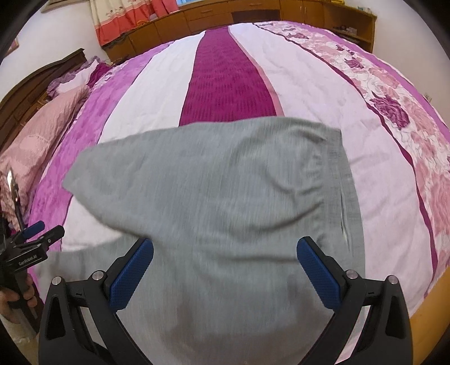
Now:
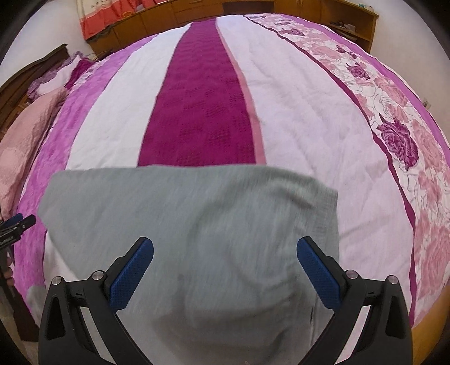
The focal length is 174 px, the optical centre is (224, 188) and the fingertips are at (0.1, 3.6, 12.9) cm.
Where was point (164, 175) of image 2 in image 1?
[205, 128]
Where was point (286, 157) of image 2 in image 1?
[299, 114]
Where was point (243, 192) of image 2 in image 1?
[271, 133]
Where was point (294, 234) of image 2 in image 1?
[313, 159]
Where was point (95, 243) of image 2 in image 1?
[132, 189]
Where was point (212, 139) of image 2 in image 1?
[242, 106]
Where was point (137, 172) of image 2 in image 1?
[178, 130]
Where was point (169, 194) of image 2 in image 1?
[211, 138]
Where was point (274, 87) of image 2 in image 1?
[285, 74]
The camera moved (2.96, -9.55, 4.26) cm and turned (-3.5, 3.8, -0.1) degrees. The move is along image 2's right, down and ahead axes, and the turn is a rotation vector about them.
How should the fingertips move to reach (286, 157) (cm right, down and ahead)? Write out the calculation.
In image 1: (299, 114)
Lens distortion: too large to triangulate
Estimated depth ≈ 19.9 cm
Right of the camera ≈ 7.4 cm
Down from the camera ≈ -3.8 cm
Offset = (right, down, depth) − fingertips = (7.4, -3.8, 19.9) − (0.1, 3.6, 12.9) = (7.3, -7.4, 7.0) cm
Between the fingers? no
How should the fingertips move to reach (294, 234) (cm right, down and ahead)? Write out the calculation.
In image 1: (313, 159)
Lens distortion: too large to triangulate
Estimated depth ≈ 15.8 cm
Right of the camera ≈ 6.9 cm
Down from the camera ≈ 4.6 cm
Offset = (right, down, depth) − fingertips = (6.9, 4.6, 15.8) − (0.1, 3.6, 12.9) = (6.8, 1.0, 2.9) cm
Between the fingers? no
